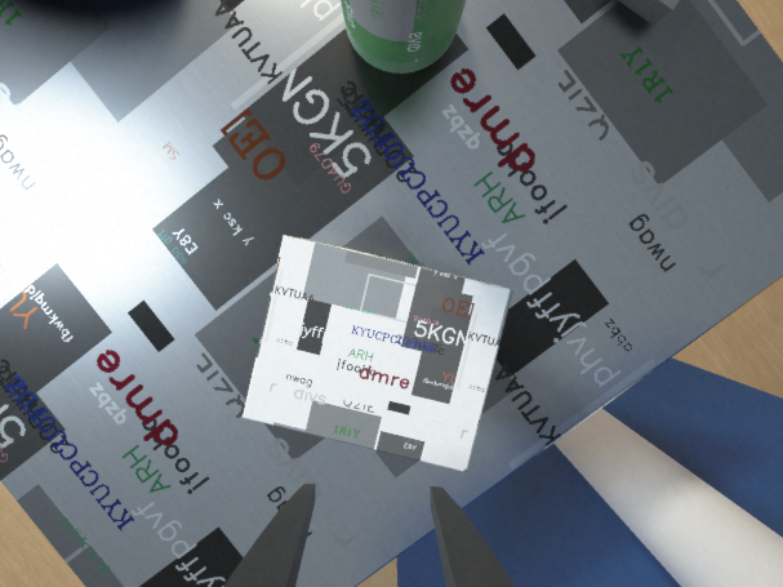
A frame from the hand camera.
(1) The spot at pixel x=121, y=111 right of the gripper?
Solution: no
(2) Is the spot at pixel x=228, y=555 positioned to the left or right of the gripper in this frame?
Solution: left
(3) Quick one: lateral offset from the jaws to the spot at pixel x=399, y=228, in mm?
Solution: right by 15
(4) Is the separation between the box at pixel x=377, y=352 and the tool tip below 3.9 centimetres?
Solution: no
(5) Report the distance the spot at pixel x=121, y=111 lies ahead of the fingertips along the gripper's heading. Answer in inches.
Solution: 4.8
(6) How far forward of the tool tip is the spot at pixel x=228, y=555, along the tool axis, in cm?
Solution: 11.9
